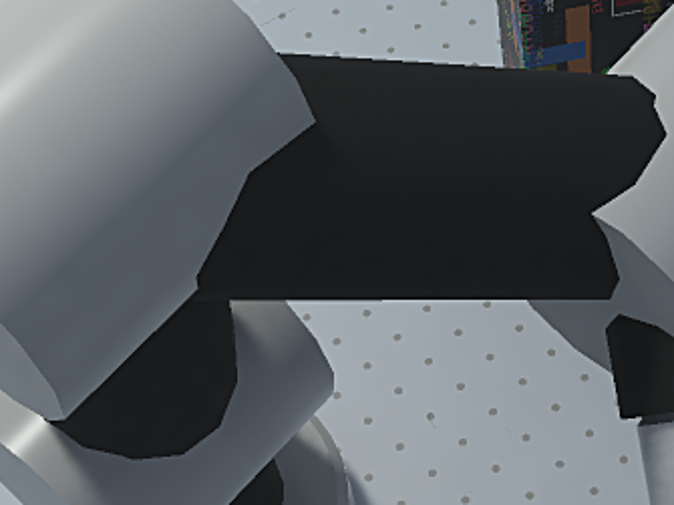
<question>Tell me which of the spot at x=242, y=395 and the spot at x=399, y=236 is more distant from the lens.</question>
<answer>spot at x=242, y=395</answer>
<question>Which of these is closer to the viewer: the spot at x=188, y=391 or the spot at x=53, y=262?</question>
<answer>spot at x=53, y=262</answer>
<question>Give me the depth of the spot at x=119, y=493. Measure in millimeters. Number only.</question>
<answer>599</answer>
